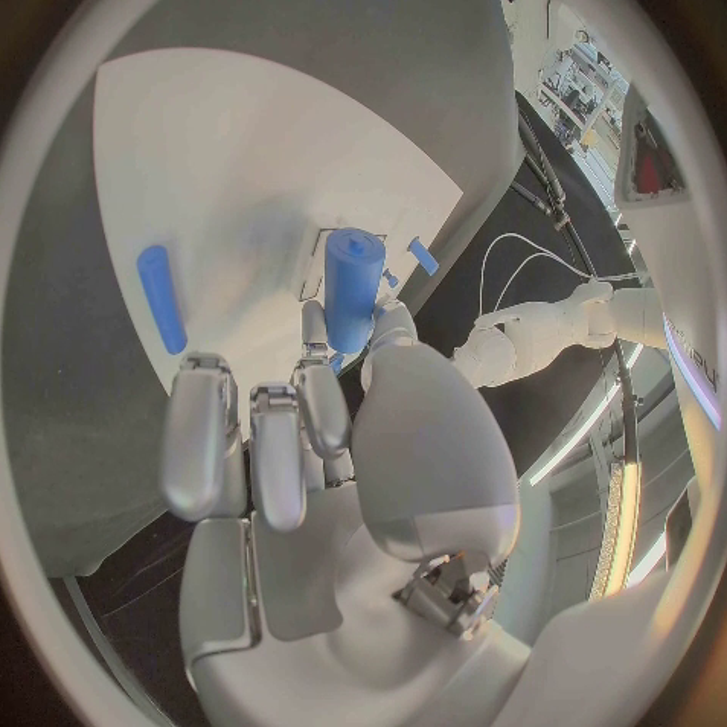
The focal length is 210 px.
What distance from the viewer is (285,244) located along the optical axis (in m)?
0.121

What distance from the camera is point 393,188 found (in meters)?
0.154

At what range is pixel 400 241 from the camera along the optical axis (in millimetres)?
232

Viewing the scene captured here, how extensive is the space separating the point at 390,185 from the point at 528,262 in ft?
2.175

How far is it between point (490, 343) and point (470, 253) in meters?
0.444

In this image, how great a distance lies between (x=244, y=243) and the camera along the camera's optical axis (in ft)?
0.315

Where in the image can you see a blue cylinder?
[351,290]

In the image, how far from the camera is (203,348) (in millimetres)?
119

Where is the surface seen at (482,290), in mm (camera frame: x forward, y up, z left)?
(640, 206, -420)

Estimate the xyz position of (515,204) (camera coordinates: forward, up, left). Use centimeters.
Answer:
(48.4, 40.9, -49.8)

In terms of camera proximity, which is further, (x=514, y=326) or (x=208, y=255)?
(x=514, y=326)

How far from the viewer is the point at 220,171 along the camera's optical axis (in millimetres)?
60

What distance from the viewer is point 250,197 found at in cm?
8.1

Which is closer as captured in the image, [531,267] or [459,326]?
[531,267]

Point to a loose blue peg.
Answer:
(160,297)

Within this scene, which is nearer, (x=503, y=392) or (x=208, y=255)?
(x=208, y=255)

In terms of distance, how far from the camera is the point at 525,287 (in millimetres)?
553

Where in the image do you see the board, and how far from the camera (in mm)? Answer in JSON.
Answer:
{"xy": [229, 168], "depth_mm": 63}

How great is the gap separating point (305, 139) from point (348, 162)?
3.6cm

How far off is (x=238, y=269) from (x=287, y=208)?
0.041 metres
